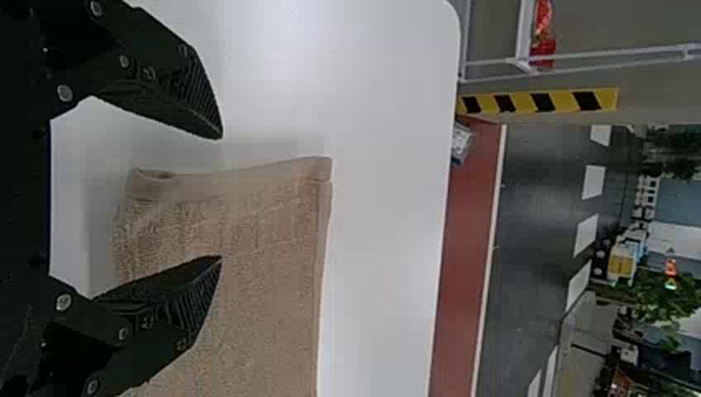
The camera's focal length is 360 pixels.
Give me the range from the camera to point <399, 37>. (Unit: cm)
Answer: 37.4 centimetres.
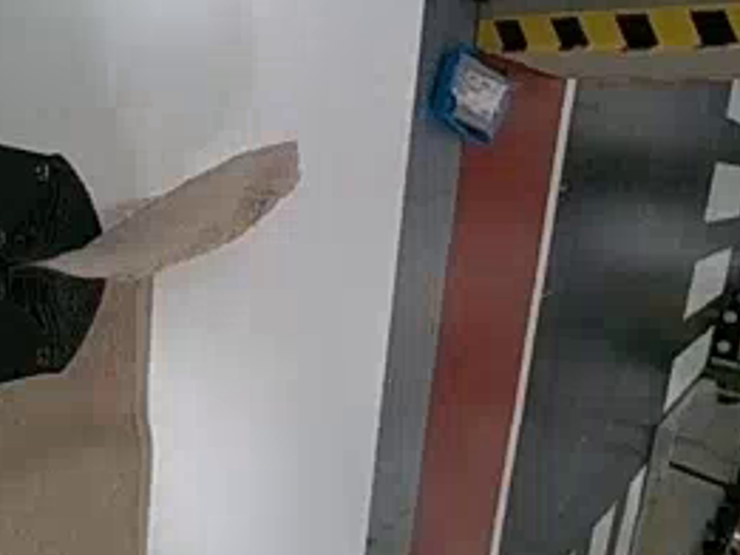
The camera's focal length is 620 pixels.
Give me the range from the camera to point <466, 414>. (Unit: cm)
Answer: 277.9 centimetres.
